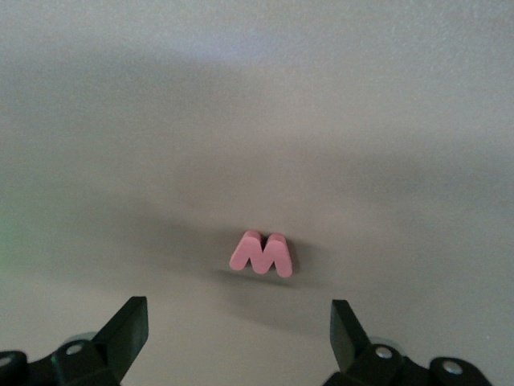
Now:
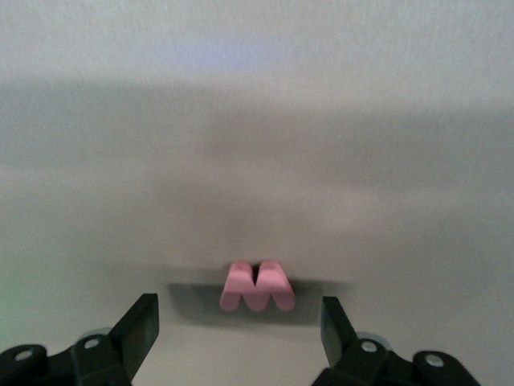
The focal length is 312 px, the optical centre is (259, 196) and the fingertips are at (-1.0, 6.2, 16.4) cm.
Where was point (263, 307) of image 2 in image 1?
[266, 271]
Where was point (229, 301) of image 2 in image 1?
[237, 262]
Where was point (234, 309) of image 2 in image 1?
[240, 269]
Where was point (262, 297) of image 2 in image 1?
[266, 263]
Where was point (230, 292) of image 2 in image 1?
[240, 254]
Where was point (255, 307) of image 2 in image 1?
[259, 270]
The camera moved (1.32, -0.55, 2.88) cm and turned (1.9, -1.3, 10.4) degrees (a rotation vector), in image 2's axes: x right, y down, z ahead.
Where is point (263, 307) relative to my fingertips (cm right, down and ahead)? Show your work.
In image 1: (266, 271)
Lens distortion: small
Without the rotation = (266, 271) rotated by (-1.9, 1.3, -10.4) degrees = (288, 279)
Shift in y = 279 - 307 = -28 px
Pixels from centre = 279 - 196 = 83 px
Depth = (focal length * move down - pixels from centre * move ahead) / shift = (312 * (-0.55) - 83 * 2.88) / (-28) = (-171.6 - 239.04) / (-28) = -410.64 / (-28) = 14.7 cm
Right of the camera = (x - centre x) * depth / focal length = (263 - 259) * 14.7 / 312 = 0.2 cm
Down from the camera = (y - centre y) * depth / focal length = (307 - 196) * 14.7 / 312 = 5.2 cm
From the fingertips = (right, down, depth) - fingertips = (0.2, 5.2, 14.7) - (-1.0, 6.2, 16.4) = (1.2, -1.0, -1.7) cm
Would the fingertips close on that exact spot? maybe
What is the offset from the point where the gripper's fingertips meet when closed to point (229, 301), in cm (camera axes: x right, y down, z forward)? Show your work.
In image 1: (237, 262)
Lens distortion: small
Without the rotation = (237, 262) rotated by (-1.9, 1.3, -10.4) degrees = (257, 275)
Shift in x = 257 - 229 = 28 px
Pixels from centre = 257 - 259 = -2 px
Depth = (focal length * move right - pixels from centre * move ahead) / shift = (312 * 1.32 - (-2) * 2.88) / 28 = (411.84 - (-5.76)) / 28 = 417.6 / 28 = 14.9 cm
Right of the camera = (x - centre x) * depth / focal length = (229 - 259) * 14.9 / 312 = -1.4 cm
Down from the camera = (y - centre y) * depth / focal length = (301 - 196) * 14.9 / 312 = 5.0 cm
From the fingertips = (right, down, depth) - fingertips = (-1.4, 5.0, 14.9) - (-1.0, 6.2, 16.4) = (-0.4, -1.2, -1.5) cm
Would the fingertips close on that exact spot? maybe
